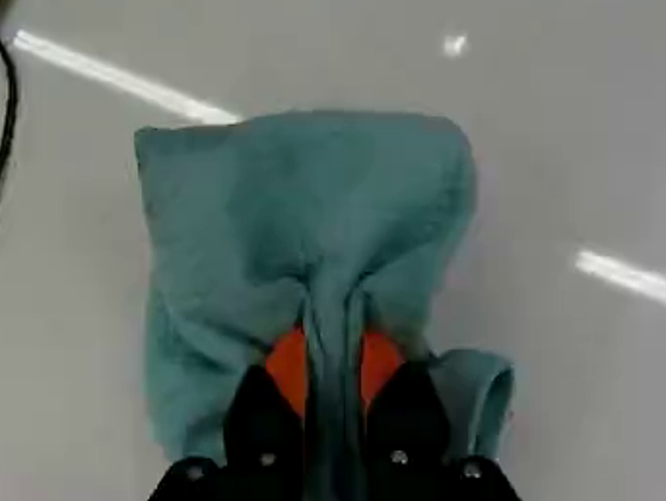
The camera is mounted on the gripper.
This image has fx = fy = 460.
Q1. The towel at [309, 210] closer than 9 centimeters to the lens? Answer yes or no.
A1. No.

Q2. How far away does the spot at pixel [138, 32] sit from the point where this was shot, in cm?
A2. It's roughly 25.7 centimeters from the lens.

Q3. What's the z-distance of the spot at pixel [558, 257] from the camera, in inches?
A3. Somewhere near 8.8 inches.

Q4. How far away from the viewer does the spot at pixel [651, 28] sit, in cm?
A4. Close to 25.7 centimeters.

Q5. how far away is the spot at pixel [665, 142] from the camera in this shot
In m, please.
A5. The camera is 0.238 meters from the spot at pixel [665, 142].

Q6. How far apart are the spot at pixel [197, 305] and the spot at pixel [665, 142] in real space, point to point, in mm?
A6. My estimate is 242 millimeters.

